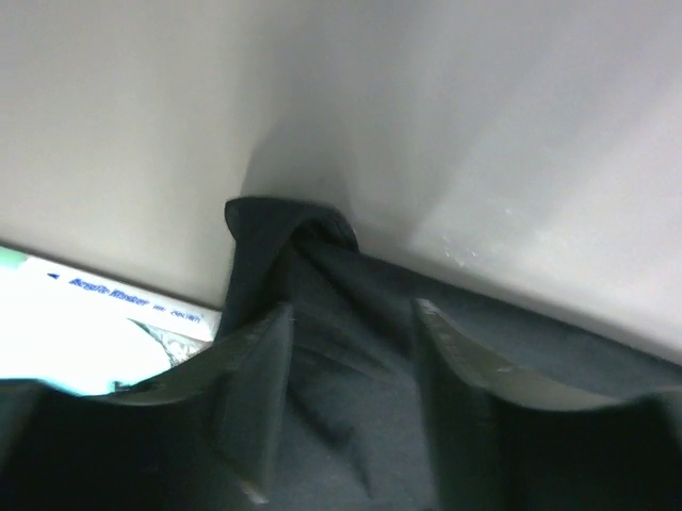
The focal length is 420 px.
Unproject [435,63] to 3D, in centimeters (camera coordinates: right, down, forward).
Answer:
(2.8, -6.1, 13.0)

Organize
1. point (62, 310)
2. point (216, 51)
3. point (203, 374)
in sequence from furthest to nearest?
1. point (62, 310)
2. point (216, 51)
3. point (203, 374)

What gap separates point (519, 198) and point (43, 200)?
18.3 centimetres

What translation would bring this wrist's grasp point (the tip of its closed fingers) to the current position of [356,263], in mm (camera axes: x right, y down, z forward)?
(3, -16, 9)

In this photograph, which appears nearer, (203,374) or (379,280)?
(203,374)

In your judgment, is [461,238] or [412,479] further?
[412,479]

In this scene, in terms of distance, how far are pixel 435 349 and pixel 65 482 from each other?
0.08 metres

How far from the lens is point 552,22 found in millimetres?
123

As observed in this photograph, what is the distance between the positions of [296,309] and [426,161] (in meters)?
0.07

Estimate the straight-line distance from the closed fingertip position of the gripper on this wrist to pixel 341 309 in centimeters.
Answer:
1.9

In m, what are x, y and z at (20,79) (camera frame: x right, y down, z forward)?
(-0.111, -0.060, 0.140)

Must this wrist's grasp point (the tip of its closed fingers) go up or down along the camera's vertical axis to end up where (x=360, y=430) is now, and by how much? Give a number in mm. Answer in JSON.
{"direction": "down", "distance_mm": 67}

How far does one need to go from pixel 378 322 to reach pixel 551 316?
0.241 feet

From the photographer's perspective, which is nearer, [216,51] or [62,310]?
[216,51]

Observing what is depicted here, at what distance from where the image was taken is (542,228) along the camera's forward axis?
155 millimetres

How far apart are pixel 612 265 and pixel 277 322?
0.13 m

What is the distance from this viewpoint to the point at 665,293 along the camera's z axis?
165 mm

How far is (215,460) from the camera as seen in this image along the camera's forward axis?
0.225ft

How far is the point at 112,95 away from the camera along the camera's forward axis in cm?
14.1

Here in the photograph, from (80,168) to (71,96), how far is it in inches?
1.04

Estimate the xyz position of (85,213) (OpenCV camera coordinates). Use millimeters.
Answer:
(-104, -17, 164)

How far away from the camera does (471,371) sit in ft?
0.27

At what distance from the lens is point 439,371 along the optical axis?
9.7 centimetres

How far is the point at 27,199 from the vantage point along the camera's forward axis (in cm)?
16.3

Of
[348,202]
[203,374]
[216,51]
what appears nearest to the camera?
[203,374]

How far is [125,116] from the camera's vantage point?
0.14 m

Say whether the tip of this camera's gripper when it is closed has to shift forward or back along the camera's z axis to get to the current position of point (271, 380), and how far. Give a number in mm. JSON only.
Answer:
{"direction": "back", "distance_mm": 38}
